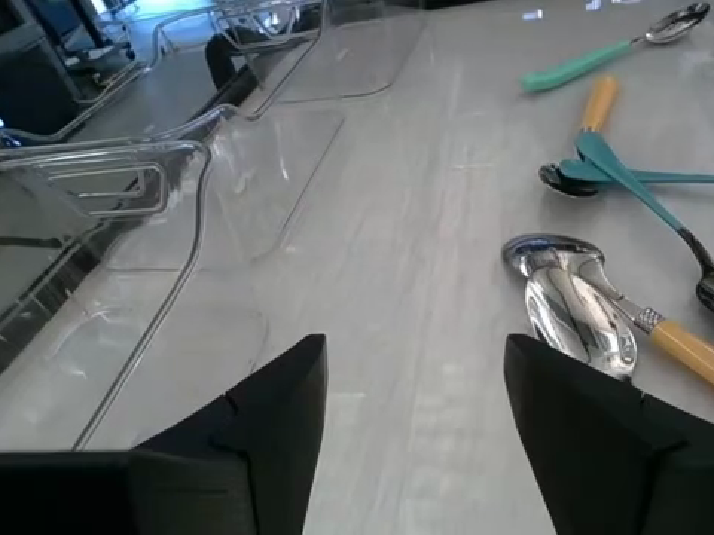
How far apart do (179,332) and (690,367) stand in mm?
268

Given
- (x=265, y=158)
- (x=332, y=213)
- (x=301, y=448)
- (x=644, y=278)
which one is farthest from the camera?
(x=265, y=158)

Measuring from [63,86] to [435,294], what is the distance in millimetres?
3468

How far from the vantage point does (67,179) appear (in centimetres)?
32.1

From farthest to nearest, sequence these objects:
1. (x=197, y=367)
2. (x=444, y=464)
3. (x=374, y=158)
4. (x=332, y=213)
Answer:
(x=374, y=158), (x=332, y=213), (x=197, y=367), (x=444, y=464)

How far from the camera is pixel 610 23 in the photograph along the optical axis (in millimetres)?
481

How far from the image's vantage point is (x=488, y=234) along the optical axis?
0.295 metres

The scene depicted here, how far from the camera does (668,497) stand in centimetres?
5.4

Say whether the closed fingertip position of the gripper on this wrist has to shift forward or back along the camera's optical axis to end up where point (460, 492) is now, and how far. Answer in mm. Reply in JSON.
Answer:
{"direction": "forward", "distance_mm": 77}

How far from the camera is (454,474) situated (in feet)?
0.629

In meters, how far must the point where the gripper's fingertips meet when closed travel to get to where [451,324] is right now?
0.146

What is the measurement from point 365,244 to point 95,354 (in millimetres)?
181

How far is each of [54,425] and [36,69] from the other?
3.295 meters

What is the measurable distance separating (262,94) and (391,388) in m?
0.425

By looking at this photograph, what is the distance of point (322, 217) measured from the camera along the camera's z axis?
348 millimetres

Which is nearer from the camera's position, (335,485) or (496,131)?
(335,485)

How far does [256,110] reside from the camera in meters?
0.514

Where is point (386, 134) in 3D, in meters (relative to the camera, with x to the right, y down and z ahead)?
(0.025, -0.115, 0.416)

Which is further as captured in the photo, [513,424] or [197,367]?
[197,367]

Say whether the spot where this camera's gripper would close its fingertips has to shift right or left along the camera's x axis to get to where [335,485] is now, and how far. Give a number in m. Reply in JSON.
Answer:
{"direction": "left", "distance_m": 0.022}

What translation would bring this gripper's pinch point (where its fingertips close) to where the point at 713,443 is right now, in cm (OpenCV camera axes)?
(3.1, 0.2, -5.1)

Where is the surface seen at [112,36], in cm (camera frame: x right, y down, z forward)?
(-194.8, -184.5, 387.7)

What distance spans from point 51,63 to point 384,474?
11.602 feet

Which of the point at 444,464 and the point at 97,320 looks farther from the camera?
the point at 97,320

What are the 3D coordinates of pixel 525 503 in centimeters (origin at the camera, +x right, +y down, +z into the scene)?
(6.4, 8.9, 17.7)

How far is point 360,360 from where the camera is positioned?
0.247 metres

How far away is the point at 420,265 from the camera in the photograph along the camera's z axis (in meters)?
0.289
